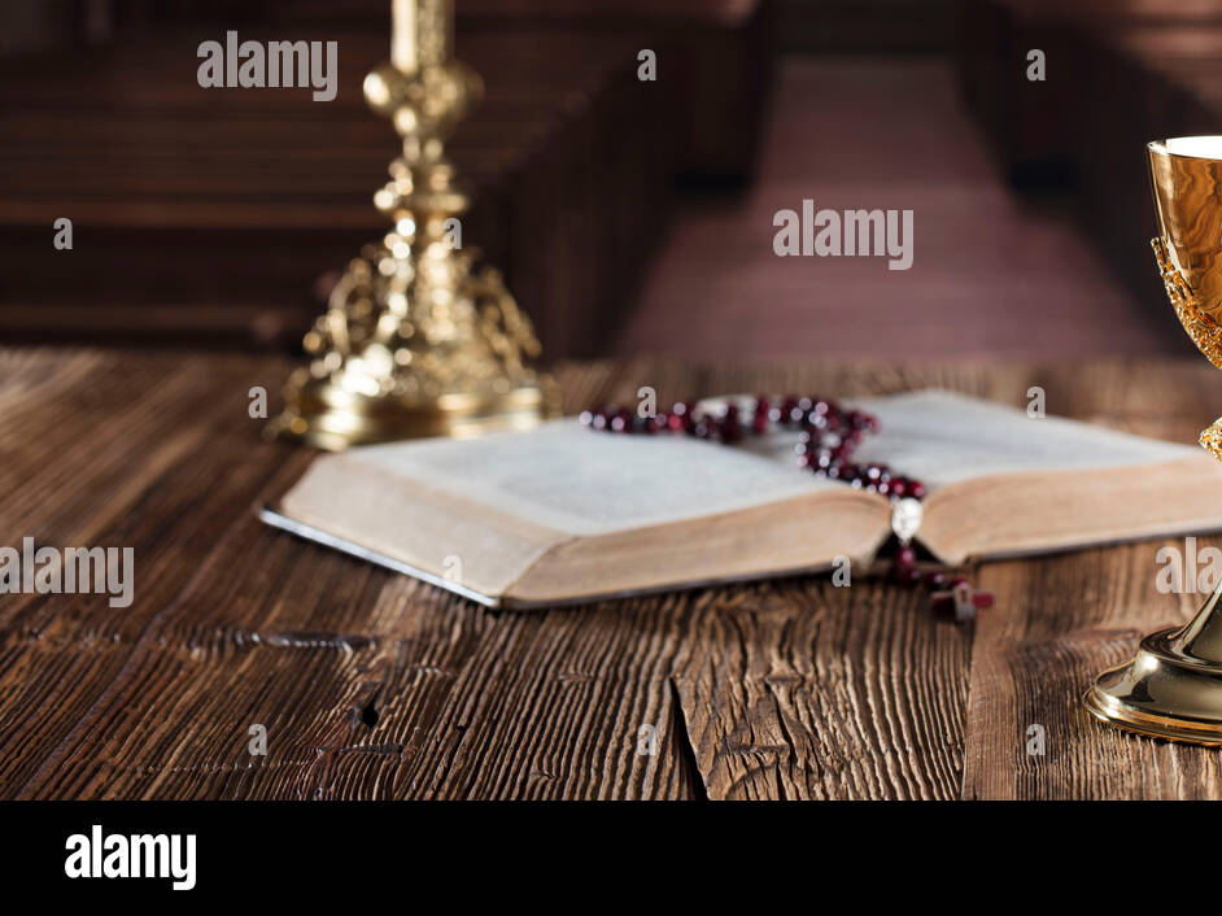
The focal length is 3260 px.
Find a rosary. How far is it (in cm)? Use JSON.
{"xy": [820, 459], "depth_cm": 133.1}
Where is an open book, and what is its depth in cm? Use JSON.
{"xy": [742, 500], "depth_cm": 127.0}
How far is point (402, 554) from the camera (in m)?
1.289
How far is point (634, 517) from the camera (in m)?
1.253
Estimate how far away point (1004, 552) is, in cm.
132.1
